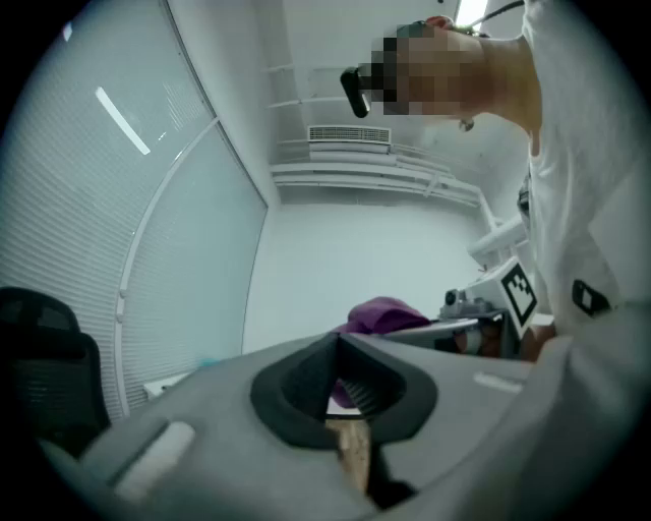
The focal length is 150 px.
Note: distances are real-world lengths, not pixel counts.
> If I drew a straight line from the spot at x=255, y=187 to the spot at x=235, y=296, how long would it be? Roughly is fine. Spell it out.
one hundred twelve centimetres
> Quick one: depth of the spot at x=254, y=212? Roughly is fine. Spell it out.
one hundred fifty centimetres
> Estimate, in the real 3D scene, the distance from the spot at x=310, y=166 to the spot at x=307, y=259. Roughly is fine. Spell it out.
one hundred ten centimetres
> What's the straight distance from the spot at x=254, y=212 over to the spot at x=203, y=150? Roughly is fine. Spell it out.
eighty-one centimetres
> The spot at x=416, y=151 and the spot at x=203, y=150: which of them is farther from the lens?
the spot at x=416, y=151
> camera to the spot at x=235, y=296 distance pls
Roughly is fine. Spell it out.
one hundred twenty-three centimetres
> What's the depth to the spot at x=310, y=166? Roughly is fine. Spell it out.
one hundred sixty-three centimetres
